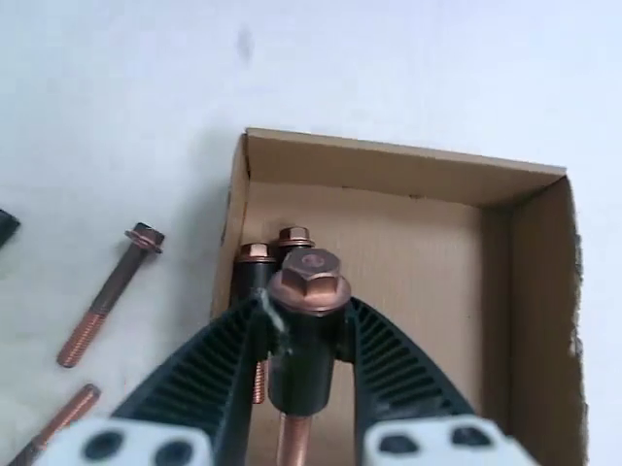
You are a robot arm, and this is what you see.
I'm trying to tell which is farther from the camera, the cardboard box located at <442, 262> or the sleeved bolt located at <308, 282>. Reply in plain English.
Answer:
The cardboard box is farther.
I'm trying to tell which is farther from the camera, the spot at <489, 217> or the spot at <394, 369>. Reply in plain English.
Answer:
The spot at <489, 217> is farther.
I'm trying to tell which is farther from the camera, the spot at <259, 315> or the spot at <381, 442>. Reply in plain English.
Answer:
The spot at <259, 315> is farther.
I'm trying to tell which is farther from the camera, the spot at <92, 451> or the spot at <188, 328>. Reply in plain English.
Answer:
The spot at <188, 328> is farther.
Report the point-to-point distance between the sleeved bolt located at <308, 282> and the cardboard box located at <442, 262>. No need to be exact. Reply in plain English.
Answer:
The distance is about 14 centimetres.
